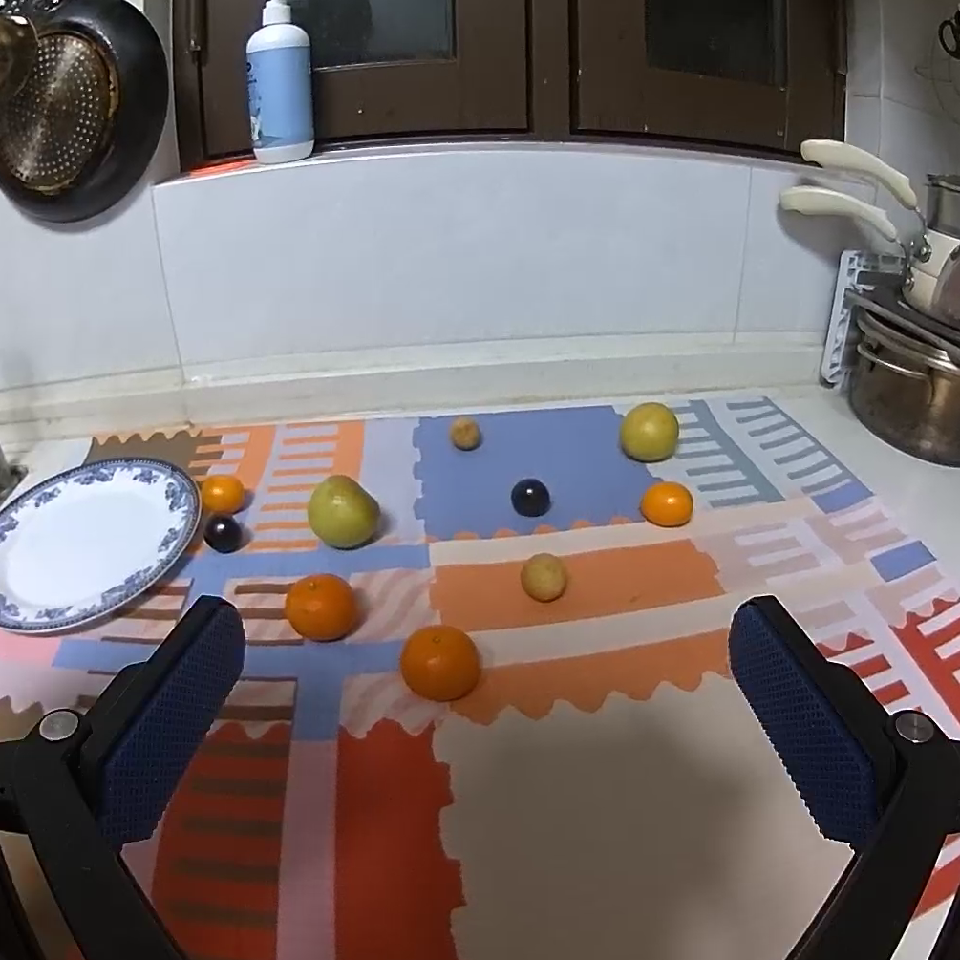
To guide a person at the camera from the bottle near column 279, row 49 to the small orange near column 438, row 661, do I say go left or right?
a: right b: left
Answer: a
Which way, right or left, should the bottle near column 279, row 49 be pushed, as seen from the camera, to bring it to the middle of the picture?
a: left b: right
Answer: b
